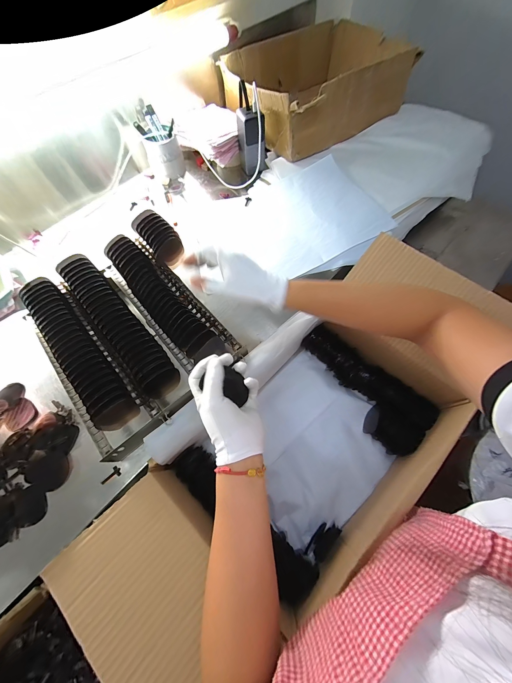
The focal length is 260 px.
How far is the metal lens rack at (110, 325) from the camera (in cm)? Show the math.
Edges: (66, 257), (161, 425)
True span ≈ 31.6 cm
Span in the image = √((161 - 66)² + (425 - 257)²) = 193 px
Depth = focal length × true span / span in the image = 260 × 31.6 / 193 = 42.6 cm
